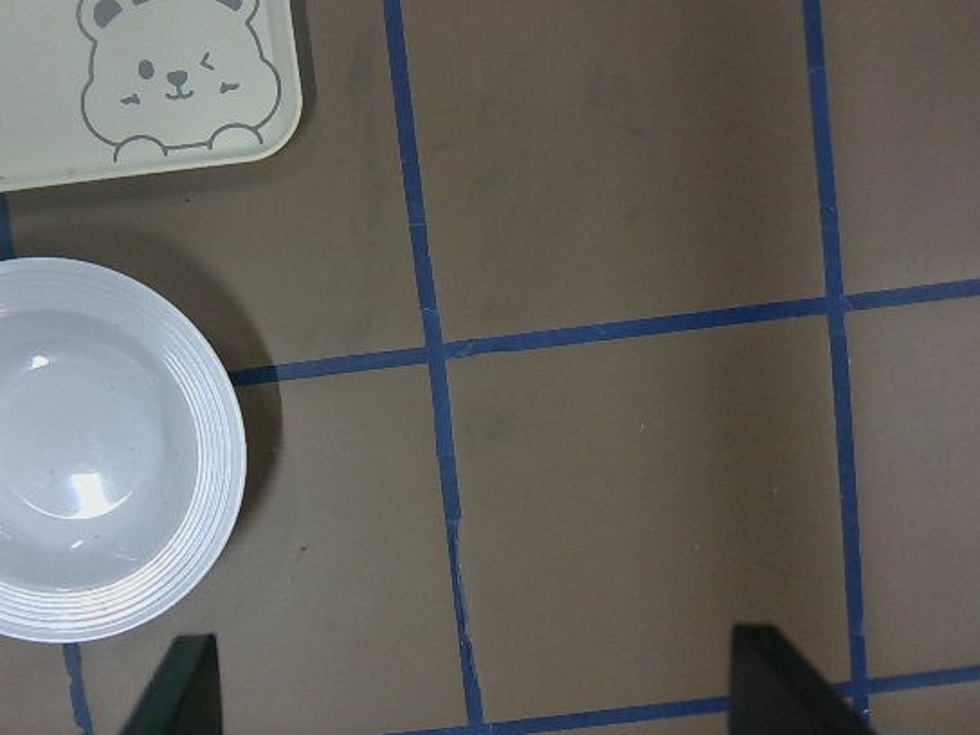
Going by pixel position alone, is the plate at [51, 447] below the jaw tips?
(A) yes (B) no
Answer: B
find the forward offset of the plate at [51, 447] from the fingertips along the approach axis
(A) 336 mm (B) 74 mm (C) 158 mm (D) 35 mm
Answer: A
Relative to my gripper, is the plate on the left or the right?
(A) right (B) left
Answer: B
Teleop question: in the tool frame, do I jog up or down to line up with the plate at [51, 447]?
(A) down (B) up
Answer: A
